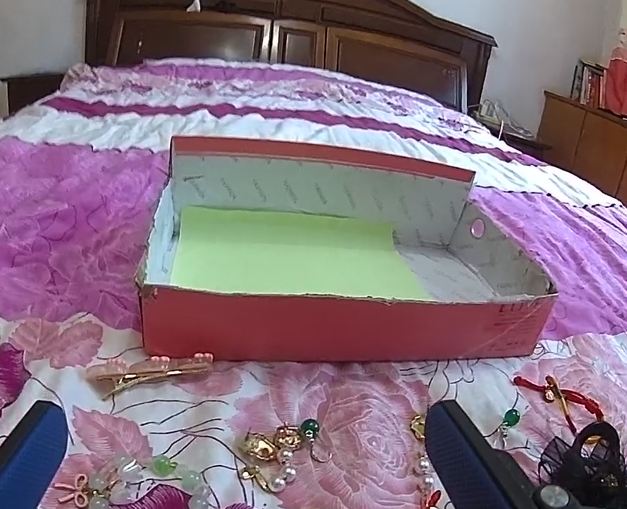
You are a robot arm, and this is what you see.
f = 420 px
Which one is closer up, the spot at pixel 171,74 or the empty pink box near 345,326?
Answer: the empty pink box near 345,326
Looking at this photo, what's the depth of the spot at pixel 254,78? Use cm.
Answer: 143.3 centimeters
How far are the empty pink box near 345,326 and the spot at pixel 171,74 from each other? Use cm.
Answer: 141.0 centimeters
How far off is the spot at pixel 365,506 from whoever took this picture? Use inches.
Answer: 6.2 inches
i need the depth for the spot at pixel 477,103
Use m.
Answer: 2.084 meters
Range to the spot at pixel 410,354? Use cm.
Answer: 24.7 centimeters
